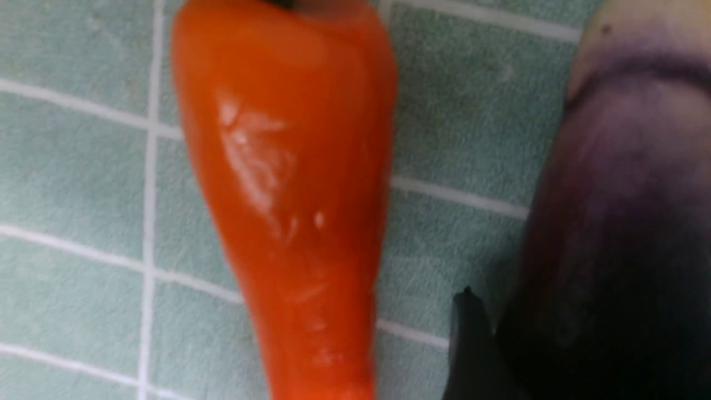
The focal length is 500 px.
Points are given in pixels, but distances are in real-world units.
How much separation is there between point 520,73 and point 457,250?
46 millimetres

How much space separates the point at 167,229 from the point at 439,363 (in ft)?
0.280

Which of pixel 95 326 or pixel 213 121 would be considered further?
pixel 95 326

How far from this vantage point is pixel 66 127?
13.5 centimetres

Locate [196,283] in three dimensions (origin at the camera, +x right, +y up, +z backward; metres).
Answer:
(-0.049, -0.021, -0.145)

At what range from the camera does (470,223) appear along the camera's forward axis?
0.423 feet

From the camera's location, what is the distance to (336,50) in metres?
0.088

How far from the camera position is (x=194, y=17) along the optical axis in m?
0.090

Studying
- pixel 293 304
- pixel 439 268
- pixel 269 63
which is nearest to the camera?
pixel 269 63

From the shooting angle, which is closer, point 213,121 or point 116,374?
point 213,121

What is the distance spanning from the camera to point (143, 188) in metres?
0.138

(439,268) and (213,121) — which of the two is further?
(439,268)

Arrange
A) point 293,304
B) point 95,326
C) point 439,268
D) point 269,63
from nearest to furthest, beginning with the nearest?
point 269,63 < point 293,304 < point 439,268 < point 95,326

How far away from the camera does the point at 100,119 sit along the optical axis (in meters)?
0.133

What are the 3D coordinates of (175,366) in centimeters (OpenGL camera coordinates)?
(-5.9, -4.9, -15.7)

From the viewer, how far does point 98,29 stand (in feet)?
0.410

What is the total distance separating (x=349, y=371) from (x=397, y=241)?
0.117 ft

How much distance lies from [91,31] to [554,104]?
0.113m

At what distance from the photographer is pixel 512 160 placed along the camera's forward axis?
0.122m

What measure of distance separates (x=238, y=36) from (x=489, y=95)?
59 millimetres

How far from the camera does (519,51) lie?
0.373 ft

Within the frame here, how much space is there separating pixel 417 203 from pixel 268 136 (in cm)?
5.2

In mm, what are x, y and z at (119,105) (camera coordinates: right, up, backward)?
(-64, 27, -130)
